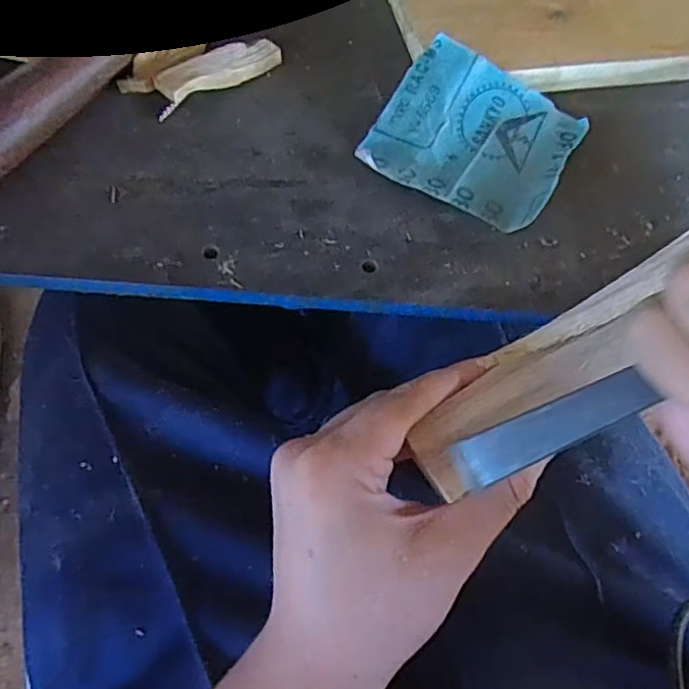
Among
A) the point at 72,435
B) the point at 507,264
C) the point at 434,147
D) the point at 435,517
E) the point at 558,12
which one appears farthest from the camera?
the point at 72,435

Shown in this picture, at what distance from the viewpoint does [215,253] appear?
0.901 feet

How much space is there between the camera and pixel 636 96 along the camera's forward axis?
1.103ft

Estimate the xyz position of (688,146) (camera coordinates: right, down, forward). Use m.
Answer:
(0.178, -0.102, 0.323)

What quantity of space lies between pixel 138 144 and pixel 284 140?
7.0cm

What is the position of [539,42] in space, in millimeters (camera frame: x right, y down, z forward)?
(104, -161, 334)

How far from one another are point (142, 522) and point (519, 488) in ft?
0.710

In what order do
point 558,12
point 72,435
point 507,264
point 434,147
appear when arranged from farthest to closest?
1. point 72,435
2. point 558,12
3. point 434,147
4. point 507,264

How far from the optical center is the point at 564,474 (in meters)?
0.348

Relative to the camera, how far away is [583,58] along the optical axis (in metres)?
0.328

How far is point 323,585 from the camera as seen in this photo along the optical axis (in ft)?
0.733

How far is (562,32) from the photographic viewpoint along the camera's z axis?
338 millimetres

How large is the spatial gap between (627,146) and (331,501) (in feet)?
0.781

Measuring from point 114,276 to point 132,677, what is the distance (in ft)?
0.660

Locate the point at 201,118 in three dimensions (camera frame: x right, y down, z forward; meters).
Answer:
(-0.071, -0.113, 0.312)

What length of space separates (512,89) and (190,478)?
11.01 inches

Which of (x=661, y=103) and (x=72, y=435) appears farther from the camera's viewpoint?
(x=72, y=435)

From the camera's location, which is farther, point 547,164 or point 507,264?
point 547,164

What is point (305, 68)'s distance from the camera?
33.5 centimetres

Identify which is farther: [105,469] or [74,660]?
[105,469]

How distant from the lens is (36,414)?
1.386 ft

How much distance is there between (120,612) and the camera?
330 millimetres

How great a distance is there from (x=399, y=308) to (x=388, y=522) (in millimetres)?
91
